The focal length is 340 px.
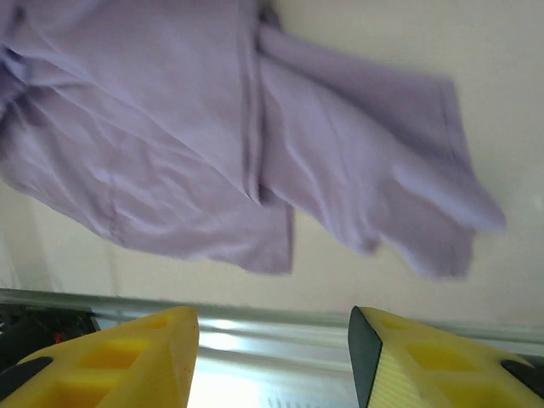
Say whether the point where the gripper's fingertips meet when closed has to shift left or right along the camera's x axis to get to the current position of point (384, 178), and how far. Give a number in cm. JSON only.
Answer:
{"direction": "right", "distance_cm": 7.4}

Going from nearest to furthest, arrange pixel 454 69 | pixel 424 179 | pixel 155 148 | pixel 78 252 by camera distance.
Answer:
pixel 454 69
pixel 424 179
pixel 155 148
pixel 78 252

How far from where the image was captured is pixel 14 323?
0.479 meters

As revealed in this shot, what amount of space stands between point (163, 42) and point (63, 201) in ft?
0.732

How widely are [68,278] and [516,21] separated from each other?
1.577 ft

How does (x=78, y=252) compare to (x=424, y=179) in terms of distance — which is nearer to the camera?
(x=424, y=179)

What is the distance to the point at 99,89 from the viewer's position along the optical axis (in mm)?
275

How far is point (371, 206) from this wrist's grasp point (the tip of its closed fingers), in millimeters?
157

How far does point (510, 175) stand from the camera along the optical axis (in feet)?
0.635

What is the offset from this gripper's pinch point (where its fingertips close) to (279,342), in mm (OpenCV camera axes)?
(7, 98, 223)

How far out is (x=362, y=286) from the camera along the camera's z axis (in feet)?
0.854

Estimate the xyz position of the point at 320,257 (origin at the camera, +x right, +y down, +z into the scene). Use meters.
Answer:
(0.039, 0.042, 0.263)

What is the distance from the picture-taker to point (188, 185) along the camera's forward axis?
28.2 centimetres

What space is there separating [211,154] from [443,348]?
20.4 cm

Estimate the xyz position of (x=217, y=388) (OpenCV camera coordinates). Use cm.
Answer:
(-6.2, 21.5, 38.7)

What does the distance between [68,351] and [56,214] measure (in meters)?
0.357

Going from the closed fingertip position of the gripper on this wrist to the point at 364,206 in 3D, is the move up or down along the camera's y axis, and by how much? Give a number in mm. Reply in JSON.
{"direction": "up", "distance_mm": 32}

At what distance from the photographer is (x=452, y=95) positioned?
188mm

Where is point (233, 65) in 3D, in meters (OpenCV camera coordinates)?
(-0.025, -0.093, 0.224)

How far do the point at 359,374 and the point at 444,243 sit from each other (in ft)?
0.550

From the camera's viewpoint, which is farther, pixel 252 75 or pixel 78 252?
pixel 78 252

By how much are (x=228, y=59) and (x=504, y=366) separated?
0.217 metres

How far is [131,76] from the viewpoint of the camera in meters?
0.231

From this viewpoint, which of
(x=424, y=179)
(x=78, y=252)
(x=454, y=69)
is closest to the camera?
(x=454, y=69)

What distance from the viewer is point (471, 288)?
229mm

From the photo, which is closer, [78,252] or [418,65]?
[418,65]

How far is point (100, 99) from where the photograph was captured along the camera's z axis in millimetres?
278
